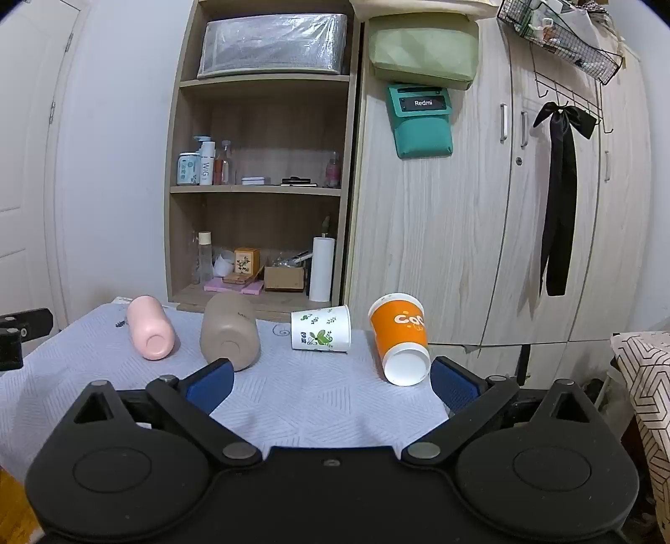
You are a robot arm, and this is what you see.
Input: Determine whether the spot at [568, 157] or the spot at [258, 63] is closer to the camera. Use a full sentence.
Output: Of the spot at [568, 157] and the spot at [258, 63], the lower depth value goes to the spot at [568, 157].
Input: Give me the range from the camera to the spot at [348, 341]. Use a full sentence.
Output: The spot at [348, 341] is at a depth of 16.5 in.
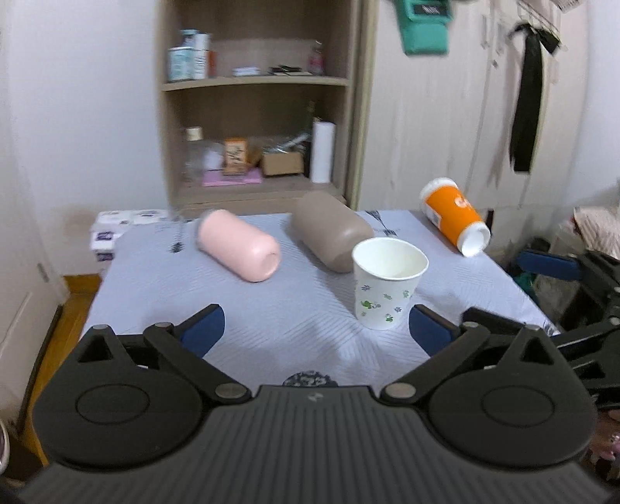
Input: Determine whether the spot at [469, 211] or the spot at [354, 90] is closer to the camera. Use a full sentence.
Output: Of the spot at [469, 211] and the spot at [354, 90], the lower depth value goes to the spot at [469, 211].
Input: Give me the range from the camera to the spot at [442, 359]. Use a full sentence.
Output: The spot at [442, 359] is at a depth of 2.7 in.
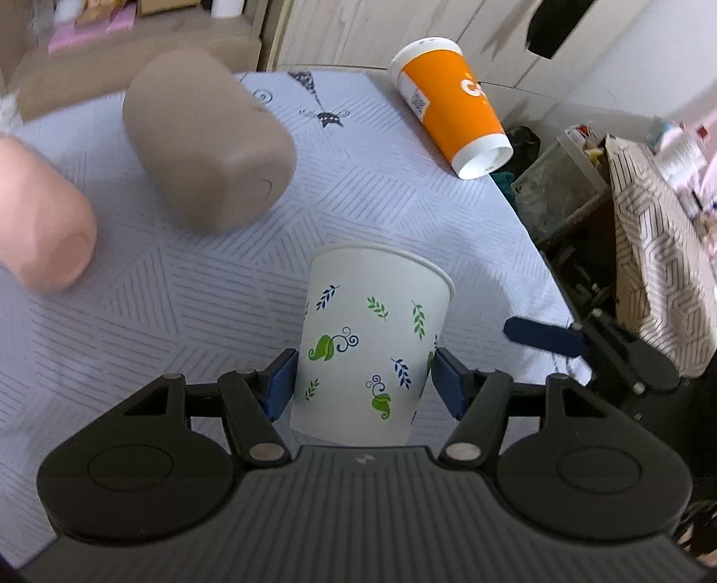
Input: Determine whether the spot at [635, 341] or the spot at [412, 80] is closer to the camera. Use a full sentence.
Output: Of the spot at [635, 341] and the spot at [412, 80], the lower depth value goes to the spot at [635, 341].
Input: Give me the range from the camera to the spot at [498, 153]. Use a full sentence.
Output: The spot at [498, 153] is at a depth of 10.7 in.
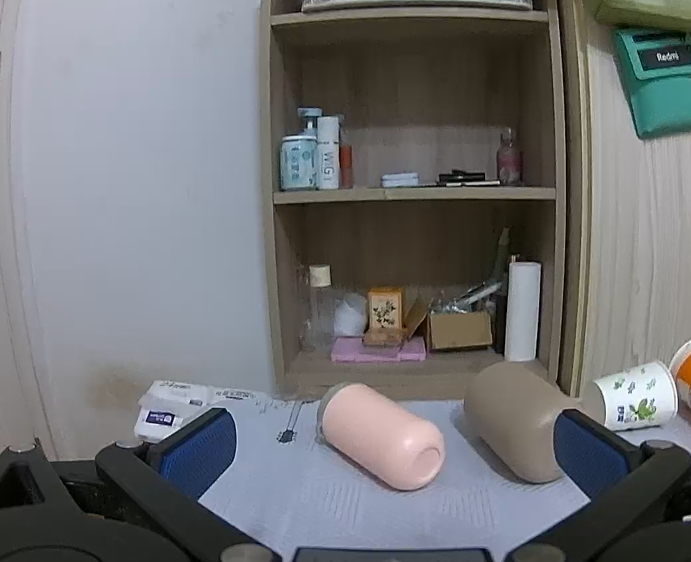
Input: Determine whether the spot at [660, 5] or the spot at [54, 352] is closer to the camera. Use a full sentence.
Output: Of the spot at [660, 5] and the spot at [54, 352], the lower depth value goes to the spot at [660, 5].
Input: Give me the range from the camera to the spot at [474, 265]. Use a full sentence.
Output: The spot at [474, 265] is at a depth of 40.8 in.
